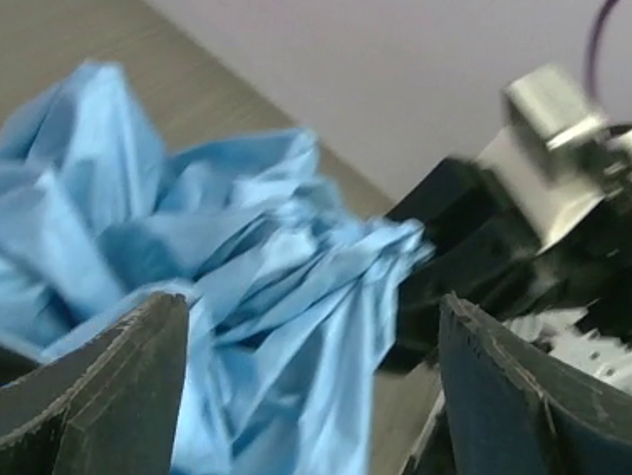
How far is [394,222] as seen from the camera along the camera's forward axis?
316 millimetres

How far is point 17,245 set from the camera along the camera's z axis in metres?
0.249

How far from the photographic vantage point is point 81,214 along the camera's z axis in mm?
300

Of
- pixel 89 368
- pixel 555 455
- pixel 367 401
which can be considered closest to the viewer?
pixel 555 455

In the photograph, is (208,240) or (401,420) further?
(401,420)

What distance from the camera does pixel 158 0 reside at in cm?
90.8

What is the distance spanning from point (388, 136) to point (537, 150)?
0.608 m

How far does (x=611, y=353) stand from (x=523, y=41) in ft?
1.268

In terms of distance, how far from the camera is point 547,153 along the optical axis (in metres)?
0.271

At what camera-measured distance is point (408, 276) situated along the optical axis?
307 millimetres

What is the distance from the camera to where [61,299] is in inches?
10.11

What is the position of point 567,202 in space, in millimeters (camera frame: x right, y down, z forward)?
(108, -15, 279)

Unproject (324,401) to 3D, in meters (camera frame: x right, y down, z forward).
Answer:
(0.003, 0.063, 0.253)

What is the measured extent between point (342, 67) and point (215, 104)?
0.174 meters

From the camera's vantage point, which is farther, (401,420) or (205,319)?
(401,420)

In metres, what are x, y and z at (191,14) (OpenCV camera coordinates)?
(-0.175, -0.315, 0.925)

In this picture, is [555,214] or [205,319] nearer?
[205,319]

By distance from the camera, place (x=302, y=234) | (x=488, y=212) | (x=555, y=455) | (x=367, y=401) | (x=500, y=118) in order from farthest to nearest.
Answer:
(x=500, y=118) > (x=488, y=212) > (x=302, y=234) > (x=367, y=401) > (x=555, y=455)

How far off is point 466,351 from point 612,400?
0.032 metres

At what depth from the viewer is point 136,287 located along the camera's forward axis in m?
0.278

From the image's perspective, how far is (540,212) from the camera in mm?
292

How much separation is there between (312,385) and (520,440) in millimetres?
173

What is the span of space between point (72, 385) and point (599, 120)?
0.782 feet
